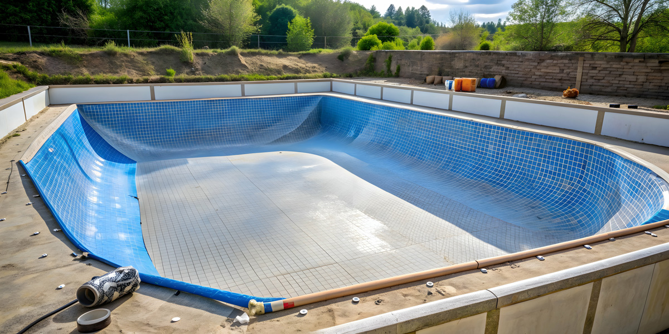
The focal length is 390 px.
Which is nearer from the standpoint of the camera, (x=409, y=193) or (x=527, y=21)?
(x=409, y=193)

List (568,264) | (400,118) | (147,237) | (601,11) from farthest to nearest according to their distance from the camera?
(601,11) > (400,118) > (147,237) > (568,264)

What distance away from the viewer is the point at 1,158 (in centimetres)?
388

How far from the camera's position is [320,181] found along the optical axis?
5.29 m

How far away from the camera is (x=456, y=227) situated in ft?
12.7

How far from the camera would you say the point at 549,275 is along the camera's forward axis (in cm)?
159

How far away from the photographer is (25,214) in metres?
2.64

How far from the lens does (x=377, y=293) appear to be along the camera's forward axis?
166 cm

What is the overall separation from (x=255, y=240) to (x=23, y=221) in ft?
5.54

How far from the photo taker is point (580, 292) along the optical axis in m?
1.63

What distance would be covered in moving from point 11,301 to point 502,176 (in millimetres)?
4913

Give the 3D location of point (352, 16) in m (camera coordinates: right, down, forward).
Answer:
(1.37, -11.37, 29.67)

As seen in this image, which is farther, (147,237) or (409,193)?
(409,193)

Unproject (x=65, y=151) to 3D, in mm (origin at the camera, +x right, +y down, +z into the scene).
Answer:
(-3384, -193, 4934)

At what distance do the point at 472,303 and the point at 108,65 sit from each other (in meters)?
13.7

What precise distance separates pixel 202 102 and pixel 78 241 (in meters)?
6.11

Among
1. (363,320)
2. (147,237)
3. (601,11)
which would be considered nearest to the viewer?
(363,320)

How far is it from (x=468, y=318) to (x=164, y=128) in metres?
7.26

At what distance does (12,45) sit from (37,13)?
11.1 feet

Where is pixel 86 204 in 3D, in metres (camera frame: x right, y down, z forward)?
(-2.48, 0.37, 3.92)

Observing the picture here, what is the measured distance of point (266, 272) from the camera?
304 centimetres

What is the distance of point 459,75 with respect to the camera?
12.1m

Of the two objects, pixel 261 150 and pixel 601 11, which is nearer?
pixel 261 150
